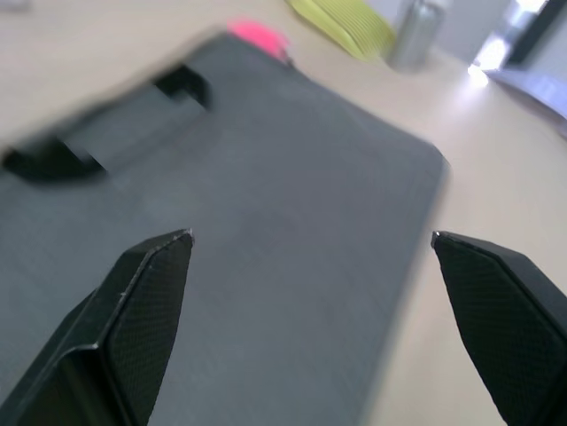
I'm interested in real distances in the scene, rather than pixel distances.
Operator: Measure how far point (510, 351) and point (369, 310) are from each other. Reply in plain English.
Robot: It comes to 16.1 centimeters.
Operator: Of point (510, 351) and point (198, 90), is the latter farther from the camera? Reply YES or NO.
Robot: YES.
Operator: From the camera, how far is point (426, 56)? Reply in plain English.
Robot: About 53.7 centimeters from the camera.
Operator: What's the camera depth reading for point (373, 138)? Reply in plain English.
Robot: It's roughly 36.2 centimeters from the lens.
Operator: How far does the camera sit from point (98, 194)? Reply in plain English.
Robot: It's 23.0 centimeters away.
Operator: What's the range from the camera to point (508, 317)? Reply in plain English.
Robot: It's about 6.9 centimeters away.
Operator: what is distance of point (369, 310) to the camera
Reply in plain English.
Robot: It's about 22.5 centimeters away.
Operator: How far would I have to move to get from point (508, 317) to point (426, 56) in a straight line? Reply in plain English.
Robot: roughly 56.8 centimeters
